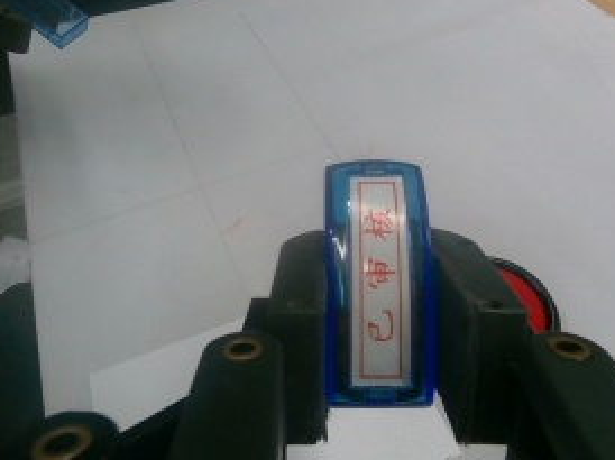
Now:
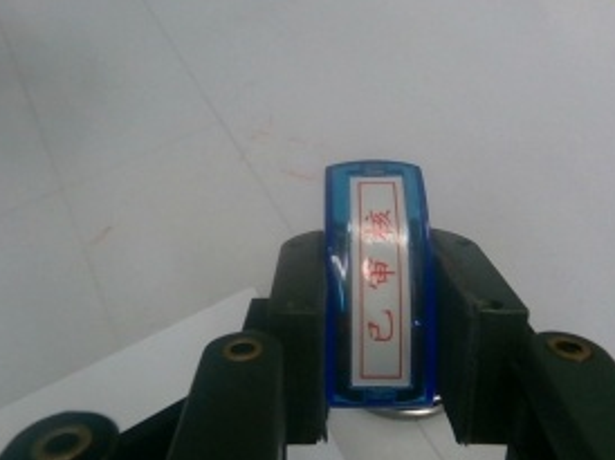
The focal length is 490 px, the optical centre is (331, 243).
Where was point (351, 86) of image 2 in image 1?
[438, 125]
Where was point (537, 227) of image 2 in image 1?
[597, 248]
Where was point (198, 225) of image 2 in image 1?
[314, 223]
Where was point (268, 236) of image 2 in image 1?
hidden
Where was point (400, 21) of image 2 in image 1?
[479, 76]
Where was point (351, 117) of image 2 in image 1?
[439, 149]
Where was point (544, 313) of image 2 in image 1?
[604, 314]
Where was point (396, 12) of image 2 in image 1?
[475, 69]
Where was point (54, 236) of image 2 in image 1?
[196, 222]
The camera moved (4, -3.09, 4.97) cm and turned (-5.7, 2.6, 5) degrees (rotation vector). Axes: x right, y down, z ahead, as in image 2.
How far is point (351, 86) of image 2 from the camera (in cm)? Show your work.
In image 1: (438, 125)
Lens distortion: small
With the camera's turn undone = (438, 125) rotated by (5.7, -2.6, -5) degrees = (405, 65)
Shift in x = 405 - 351 = 54 px
Pixels from centre = 405 - 331 = 74 px
Depth = (focal length * move right - pixels from centre * move ahead) / shift = (490 * 4 - 74 * 4.97) / 54 = (1960 - 367.78) / 54 = 1592.22 / 54 = 29.5 cm
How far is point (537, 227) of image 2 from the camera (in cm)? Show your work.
In image 1: (597, 248)
Lens distortion: small
With the camera's turn undone = (597, 248) rotated by (5.7, -2.6, -5) degrees = (568, 178)
Shift in y = 178 - 227 = -49 px
Pixels from centre = 178 - 243 = -65 px
Depth = (focal length * move down - pixels from centre * move ahead) / shift = (490 * (-3.09) - (-65) * 4.97) / (-49) = (-1514.1 - (-323.05)) / (-49) = -1191.05 / (-49) = 24.3 cm
